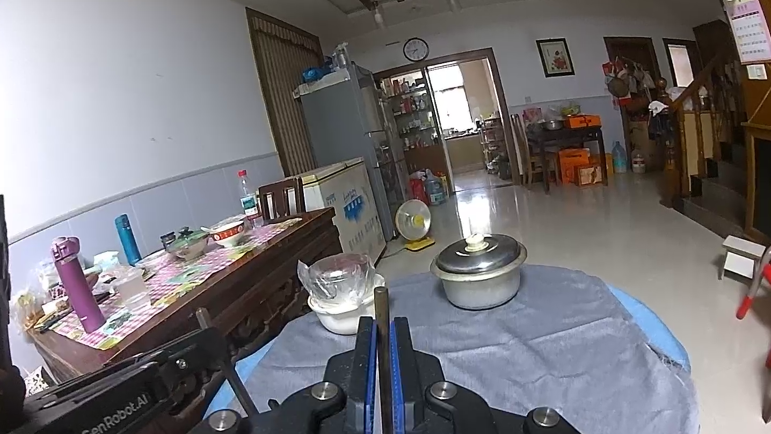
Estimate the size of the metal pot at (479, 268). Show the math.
Physical span ≈ 19.8 cm
Edge pixels: (443, 288), (526, 252)
Span in pixels = √((526 - 443)² + (288 - 252)²) = 90 px
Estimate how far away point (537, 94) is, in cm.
398.9
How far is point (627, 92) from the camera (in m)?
3.468
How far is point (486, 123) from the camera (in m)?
4.659
